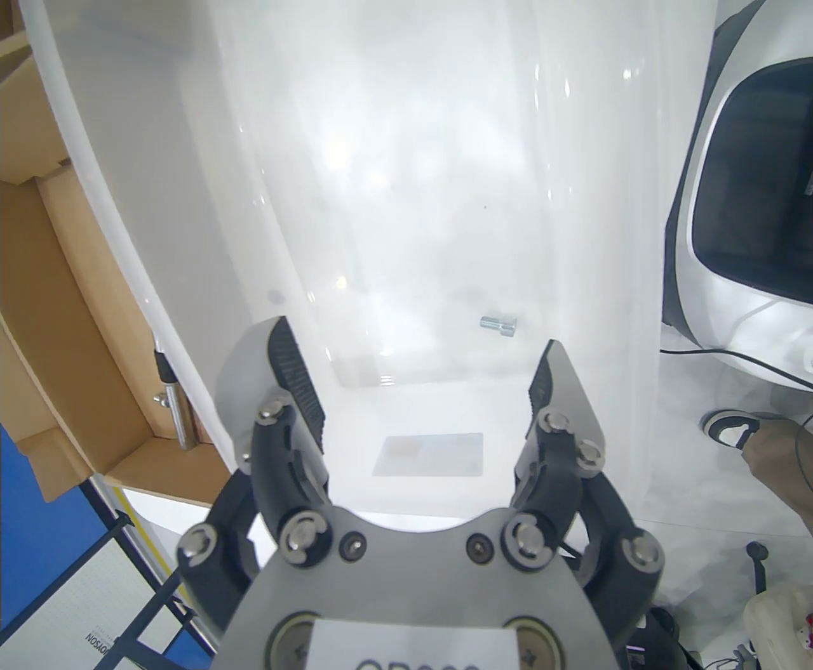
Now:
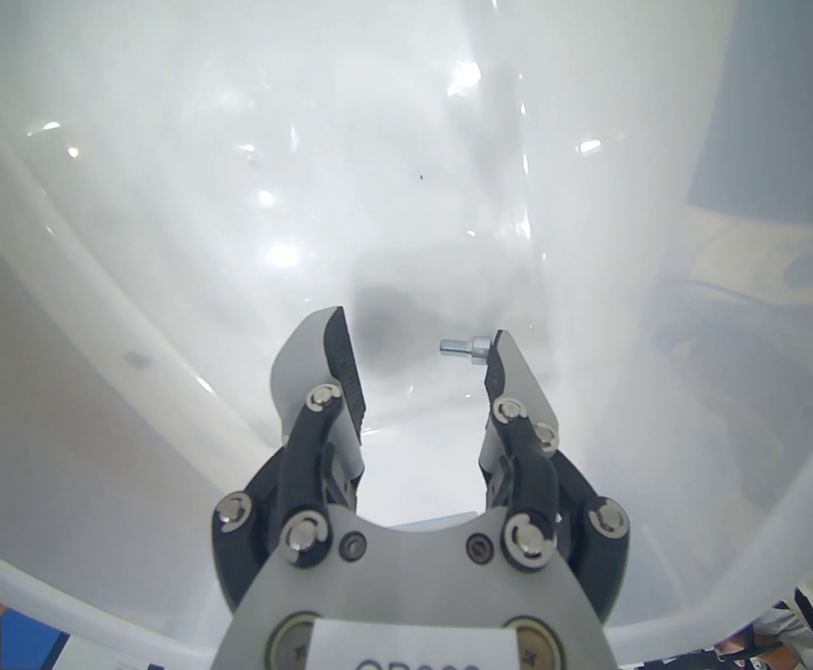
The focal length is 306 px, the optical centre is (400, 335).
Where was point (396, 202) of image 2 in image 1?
[461, 219]
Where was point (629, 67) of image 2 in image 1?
[608, 157]
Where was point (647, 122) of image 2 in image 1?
[619, 188]
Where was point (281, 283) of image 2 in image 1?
[380, 259]
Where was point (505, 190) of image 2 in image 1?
[528, 220]
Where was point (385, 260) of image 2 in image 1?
[448, 254]
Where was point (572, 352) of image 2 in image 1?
[568, 341]
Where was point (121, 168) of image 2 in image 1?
[311, 178]
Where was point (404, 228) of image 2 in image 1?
[463, 236]
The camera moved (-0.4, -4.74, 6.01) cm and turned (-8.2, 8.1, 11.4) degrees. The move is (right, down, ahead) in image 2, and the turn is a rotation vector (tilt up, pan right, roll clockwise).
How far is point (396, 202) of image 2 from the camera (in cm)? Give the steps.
In image 1: (461, 219)
Lens distortion: small
Corrected for the turn = (461, 219) rotated by (8.2, -8.1, -11.4) degrees = (390, 162)
Disparity in y = 162 - 202 = -40 px
Pixels from centre = 162 - 335 = -173 px
Depth = (focal length × move down - pixels from centre × move ahead) / disparity = (306 × (-4.74) - (-173) × 6.01) / (-40) = (-1450.44 - (-1039.73)) / (-40) = -410.71 / (-40) = 10.3 cm
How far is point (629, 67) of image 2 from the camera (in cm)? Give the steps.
In image 1: (608, 157)
Lens distortion: too large to triangulate
Depth ≈ 7.6 cm
